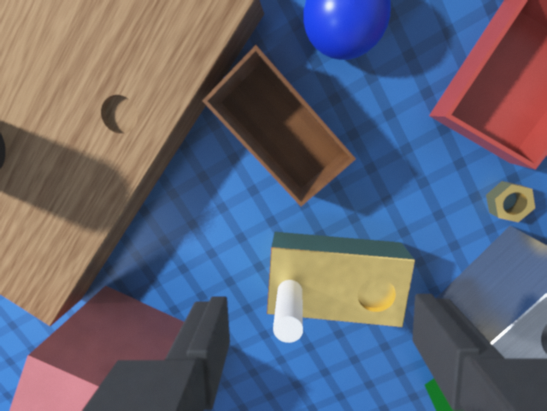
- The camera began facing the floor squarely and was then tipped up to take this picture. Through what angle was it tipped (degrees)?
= 15
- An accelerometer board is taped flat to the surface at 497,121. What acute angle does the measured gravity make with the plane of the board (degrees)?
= 90
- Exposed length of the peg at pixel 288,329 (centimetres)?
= 3.6
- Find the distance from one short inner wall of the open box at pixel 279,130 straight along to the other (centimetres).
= 6.6
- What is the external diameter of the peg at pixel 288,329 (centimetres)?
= 1.3
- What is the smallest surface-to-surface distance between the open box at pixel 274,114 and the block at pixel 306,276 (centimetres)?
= 2.6
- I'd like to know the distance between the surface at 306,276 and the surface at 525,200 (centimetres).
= 12.6
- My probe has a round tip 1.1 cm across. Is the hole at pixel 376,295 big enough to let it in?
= Yes.
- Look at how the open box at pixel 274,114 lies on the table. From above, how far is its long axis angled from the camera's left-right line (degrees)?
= 47
